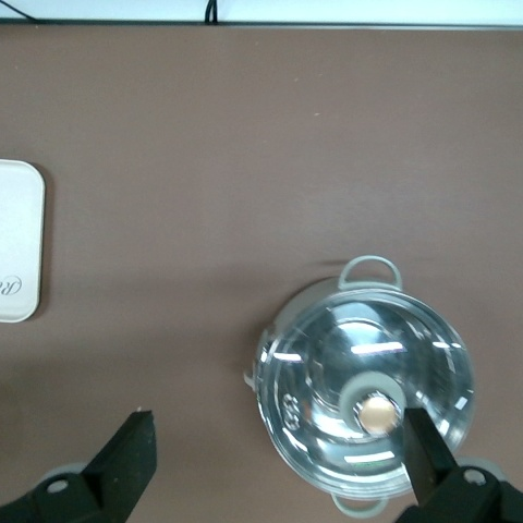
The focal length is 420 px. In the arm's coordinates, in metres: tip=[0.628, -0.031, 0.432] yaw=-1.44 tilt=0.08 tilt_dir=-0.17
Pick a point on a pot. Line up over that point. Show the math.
Pot: pixel (365, 399)
Spot straight below the gripper: (290, 293)
Error right in the picture ~ 0.078 m
Error up in the picture ~ -0.091 m
Picture right, in the arm's axes = (cos(yaw), sin(yaw)) = (cos(-1.44), sin(-1.44)) = (0.130, -0.991)
Picture up, in the arm's axes = (-sin(yaw), cos(yaw)) = (0.991, 0.130)
Move = error right * picture right + error up * picture up = 0.078 * (0.130, -0.991) + (-0.091) * (0.991, 0.130) = (-0.080, -0.089) m
New position = tip + move = (0.628, -0.031) + (-0.080, -0.089) = (0.548, -0.120) m
Length of the move = sqrt((-0.080)**2 + (-0.089)**2) = 0.120 m
Lined up before the move (within 0.02 m)? 0.120 >= 0.02, so no
